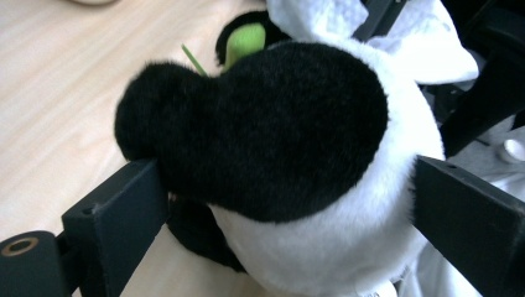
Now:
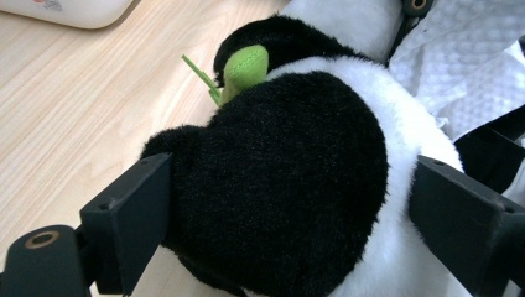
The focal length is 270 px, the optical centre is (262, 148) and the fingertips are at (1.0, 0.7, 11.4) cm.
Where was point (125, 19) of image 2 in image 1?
[122, 1]
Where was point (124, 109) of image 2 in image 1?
[117, 86]
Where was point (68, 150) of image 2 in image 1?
[55, 118]
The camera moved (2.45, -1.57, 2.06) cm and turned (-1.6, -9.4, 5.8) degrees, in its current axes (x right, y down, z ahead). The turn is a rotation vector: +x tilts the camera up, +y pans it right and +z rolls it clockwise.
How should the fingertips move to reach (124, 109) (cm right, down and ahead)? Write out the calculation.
In image 1: (117, 86)
Lens distortion: small
With the camera's turn undone = (117, 86) rotated by (1.6, 9.4, -5.8) degrees = (164, 95)
Parallax in x = 164 - 124 = 40 px
Pixels from centre = 164 - 262 = -98 px
Depth = (focal length · move right - pixels from centre · move ahead) / parallax = (270 · 2.45 - (-98) · 2.06) / 40 = (661.5 - (-201.88)) / 40 = 863.38 / 40 = 21.6 cm
Right of the camera = (x - centre x) · depth / focal length = (124 - 262) · 21.6 / 270 = -11.0 cm
Down from the camera = (y - centre y) · depth / focal length = (109 - 148) · 21.6 / 270 = -3.1 cm
From the fingertips = (right, down, depth) - fingertips = (-11.0, -3.1, 21.6) - (1.0, 0.7, 11.4) = (-12.0, -3.8, 10.2) cm
Between the fingers? no
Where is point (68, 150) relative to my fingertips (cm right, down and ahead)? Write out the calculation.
In image 1: (55, 118)
Lens distortion: small
With the camera's turn undone = (55, 118) rotated by (1.6, 9.4, -5.8) degrees = (116, 131)
Parallax in x = 116 - 68 = 48 px
Pixels from centre = 116 - 262 = -146 px
Depth = (focal length · move right - pixels from centre · move ahead) / parallax = (270 · 2.45 - (-146) · 2.06) / 48 = (661.5 - (-300.76)) / 48 = 962.26 / 48 = 20.0 cm
Right of the camera ≈ -14.5 cm
Down from the camera ≈ 0.1 cm
From the fingertips = (right, down, depth) - fingertips = (-14.5, 0.1, 20.0) - (1.0, 0.7, 11.4) = (-15.5, -0.6, 8.6) cm
Between the fingers? no
